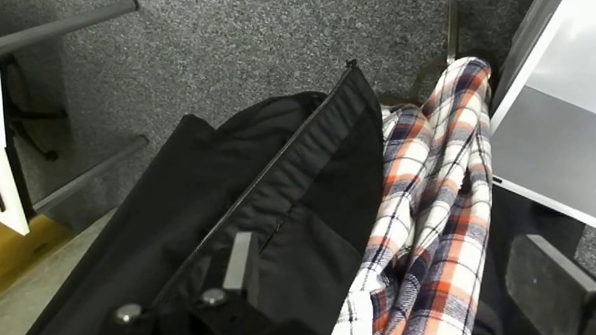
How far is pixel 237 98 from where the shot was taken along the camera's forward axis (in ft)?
6.236

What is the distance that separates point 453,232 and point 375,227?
9.7 centimetres

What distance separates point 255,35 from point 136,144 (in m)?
0.903

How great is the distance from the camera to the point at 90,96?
2311mm

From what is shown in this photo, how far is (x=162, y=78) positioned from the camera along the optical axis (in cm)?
203.1

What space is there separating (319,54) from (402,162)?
112.8 centimetres

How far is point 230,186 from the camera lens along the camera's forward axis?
1.496ft

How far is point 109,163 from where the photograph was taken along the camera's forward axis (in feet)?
6.947

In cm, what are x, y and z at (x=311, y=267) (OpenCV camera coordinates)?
(1.2, 9.3, 42.3)

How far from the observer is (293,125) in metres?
0.555

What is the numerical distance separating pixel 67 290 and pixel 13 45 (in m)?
1.352

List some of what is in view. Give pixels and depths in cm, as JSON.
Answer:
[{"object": "shirt", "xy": [450, 242], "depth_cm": 52.0}]

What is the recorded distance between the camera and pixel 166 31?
1892mm

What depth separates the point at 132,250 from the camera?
395mm

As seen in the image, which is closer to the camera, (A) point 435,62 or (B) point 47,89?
(A) point 435,62

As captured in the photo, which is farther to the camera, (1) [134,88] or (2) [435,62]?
(1) [134,88]

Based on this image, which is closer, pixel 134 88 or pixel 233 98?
pixel 233 98

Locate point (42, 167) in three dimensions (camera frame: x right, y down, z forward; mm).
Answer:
(-1592, 0, 2861)
